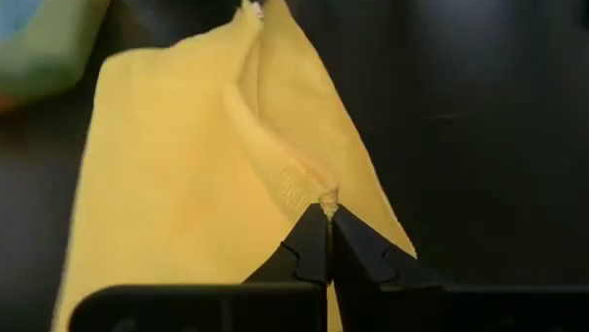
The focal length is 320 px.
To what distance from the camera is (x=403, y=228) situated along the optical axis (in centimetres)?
16.2

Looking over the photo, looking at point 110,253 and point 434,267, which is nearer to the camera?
point 434,267

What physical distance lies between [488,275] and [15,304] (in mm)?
271

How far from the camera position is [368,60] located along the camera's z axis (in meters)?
0.23

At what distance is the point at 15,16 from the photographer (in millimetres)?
341

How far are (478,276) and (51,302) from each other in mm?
239

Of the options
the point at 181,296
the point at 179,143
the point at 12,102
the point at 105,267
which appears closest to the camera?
the point at 181,296

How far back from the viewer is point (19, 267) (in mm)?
215

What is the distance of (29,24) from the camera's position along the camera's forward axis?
1.053 feet

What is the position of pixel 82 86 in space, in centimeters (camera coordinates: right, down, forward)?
(-21.7, -8.1, 32.6)

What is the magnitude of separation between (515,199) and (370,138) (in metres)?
0.08

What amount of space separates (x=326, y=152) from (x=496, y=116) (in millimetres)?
101

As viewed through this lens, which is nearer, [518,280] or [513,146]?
[518,280]

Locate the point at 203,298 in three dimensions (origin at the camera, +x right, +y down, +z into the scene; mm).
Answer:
(-10, 15, 35)

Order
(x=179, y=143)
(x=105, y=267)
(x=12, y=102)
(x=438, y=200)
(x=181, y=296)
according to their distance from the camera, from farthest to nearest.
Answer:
(x=12, y=102)
(x=179, y=143)
(x=105, y=267)
(x=438, y=200)
(x=181, y=296)

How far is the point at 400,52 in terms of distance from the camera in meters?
0.23

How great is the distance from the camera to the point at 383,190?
17.6 cm

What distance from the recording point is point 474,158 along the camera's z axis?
172 mm

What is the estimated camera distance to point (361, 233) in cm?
8.2

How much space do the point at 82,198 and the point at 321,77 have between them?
19.7 centimetres

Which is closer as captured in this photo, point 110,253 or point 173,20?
point 110,253

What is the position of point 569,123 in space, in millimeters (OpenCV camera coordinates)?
(149, -23, 168)

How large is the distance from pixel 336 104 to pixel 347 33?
80 millimetres
